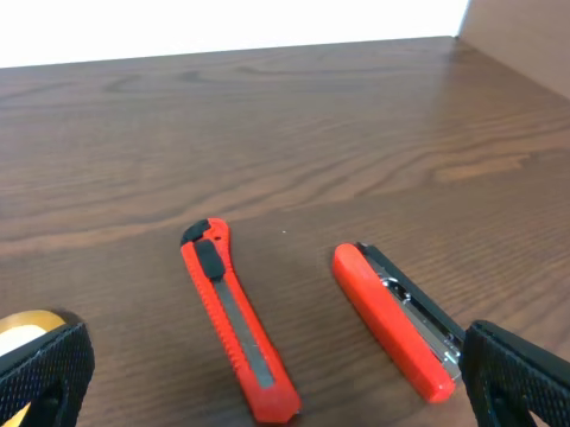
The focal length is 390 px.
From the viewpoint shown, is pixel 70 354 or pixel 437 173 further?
pixel 437 173

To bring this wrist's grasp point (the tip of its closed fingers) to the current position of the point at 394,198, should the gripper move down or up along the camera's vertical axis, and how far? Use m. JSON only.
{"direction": "up", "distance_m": 0.047}

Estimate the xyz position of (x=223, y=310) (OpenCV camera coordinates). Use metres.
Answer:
(-0.036, 0.057, 0.228)

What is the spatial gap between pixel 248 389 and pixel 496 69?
576mm

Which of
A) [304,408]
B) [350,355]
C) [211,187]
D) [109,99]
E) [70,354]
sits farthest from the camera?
[109,99]

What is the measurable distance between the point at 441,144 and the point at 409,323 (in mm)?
243

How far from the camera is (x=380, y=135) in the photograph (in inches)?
15.89

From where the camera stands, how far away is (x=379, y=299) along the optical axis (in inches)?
9.00

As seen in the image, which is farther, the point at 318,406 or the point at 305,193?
the point at 305,193

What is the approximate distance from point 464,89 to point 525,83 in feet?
0.324

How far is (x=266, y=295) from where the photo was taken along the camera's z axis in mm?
248

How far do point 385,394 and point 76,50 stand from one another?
52.8 cm

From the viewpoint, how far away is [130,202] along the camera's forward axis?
30.4cm

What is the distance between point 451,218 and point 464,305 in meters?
0.085

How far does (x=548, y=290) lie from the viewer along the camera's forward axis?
0.875ft

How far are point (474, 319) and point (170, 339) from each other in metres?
0.188

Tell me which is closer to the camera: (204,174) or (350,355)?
(350,355)

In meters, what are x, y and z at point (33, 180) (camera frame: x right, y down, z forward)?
(-0.211, -0.027, 0.316)

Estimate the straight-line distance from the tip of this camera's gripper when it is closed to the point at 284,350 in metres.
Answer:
0.135

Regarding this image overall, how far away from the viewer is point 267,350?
210 mm

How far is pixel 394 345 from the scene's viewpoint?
8.49 inches

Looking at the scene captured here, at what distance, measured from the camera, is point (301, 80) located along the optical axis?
1.614ft

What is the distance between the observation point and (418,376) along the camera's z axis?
0.668ft

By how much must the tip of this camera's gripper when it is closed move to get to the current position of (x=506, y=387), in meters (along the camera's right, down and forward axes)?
(0.048, 0.001, -0.015)

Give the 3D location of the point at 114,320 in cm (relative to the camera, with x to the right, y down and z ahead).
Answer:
(-10.2, 6.5, 22.8)

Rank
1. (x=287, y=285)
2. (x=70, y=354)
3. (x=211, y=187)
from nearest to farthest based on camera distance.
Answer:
1. (x=70, y=354)
2. (x=287, y=285)
3. (x=211, y=187)

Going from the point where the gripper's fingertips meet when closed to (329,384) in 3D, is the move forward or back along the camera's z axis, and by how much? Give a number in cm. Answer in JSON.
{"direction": "forward", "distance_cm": 11.4}
